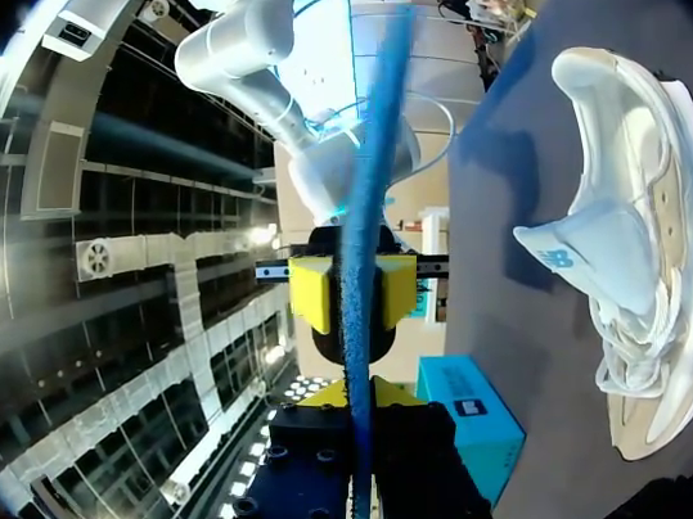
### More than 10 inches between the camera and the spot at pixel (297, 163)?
yes

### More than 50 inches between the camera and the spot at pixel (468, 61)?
yes

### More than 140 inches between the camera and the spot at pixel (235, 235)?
yes

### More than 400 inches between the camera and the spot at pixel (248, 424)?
no

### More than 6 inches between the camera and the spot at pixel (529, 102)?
yes

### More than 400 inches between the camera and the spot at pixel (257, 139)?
no

